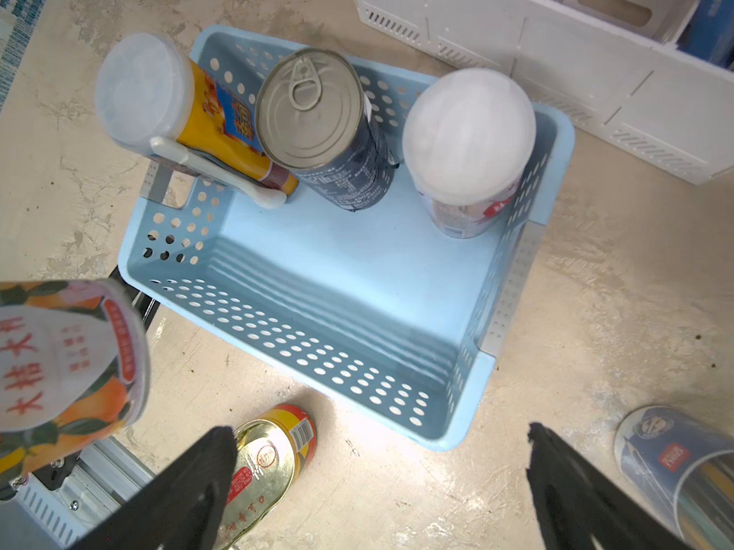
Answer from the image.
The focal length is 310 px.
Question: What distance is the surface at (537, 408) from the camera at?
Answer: 9.9 in

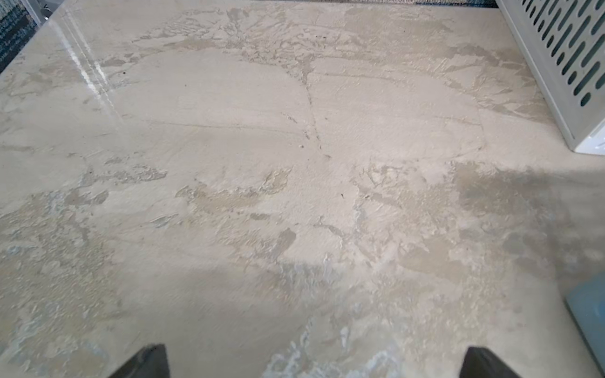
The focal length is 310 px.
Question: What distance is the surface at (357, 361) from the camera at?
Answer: 5.9 in

